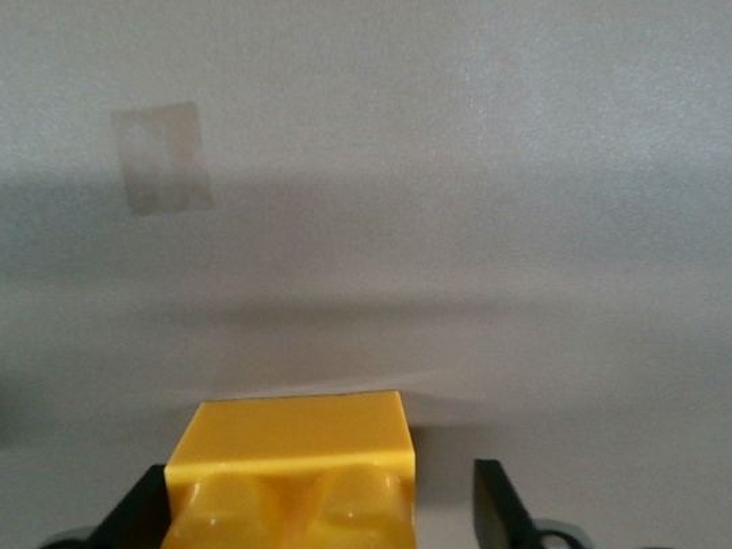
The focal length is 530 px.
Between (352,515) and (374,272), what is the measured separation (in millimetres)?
68

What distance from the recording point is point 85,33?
139 mm

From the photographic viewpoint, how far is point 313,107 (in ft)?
0.481

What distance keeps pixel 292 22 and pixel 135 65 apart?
44 millimetres

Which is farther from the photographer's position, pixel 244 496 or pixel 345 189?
pixel 345 189

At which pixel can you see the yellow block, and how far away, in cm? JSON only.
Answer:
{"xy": [290, 448], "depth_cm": 13.6}

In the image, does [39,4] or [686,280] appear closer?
[39,4]

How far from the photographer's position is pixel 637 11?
5.83 inches

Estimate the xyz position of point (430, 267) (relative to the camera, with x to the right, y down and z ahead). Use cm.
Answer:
(1.9, -0.2, 15.8)

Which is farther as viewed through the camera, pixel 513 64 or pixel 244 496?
pixel 513 64

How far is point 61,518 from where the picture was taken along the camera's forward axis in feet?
0.541

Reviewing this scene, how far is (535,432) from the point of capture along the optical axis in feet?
0.560

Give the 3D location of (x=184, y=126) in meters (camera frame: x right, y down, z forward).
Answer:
(-0.051, -0.041, 0.145)

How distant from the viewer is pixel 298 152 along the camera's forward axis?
0.149m

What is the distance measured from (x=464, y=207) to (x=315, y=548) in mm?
98

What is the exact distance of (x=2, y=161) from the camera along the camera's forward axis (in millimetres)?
143

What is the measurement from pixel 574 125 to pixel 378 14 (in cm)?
6.4

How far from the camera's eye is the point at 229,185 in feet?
0.489
